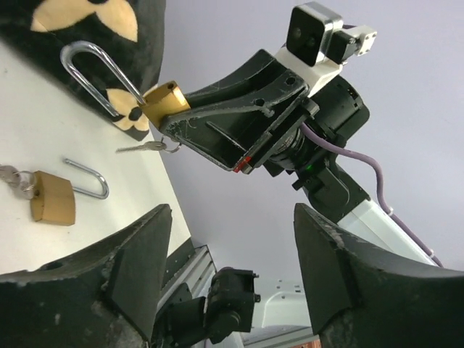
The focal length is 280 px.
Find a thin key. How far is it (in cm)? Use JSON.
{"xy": [154, 145], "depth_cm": 23.4}
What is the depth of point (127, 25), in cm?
39.5
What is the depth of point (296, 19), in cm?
24.5
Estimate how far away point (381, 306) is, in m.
0.061
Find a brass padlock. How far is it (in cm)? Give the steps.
Position in the image: (54, 202)
Endpoints: (34, 196), (75, 201)
Span in pixels = √((75 − 34)² + (201 − 196)²) = 41 px
True span ≈ 4.3 cm
Depth = focal length × true span ÷ span in pixels = 280 × 4.3 ÷ 41 = 29.4 cm
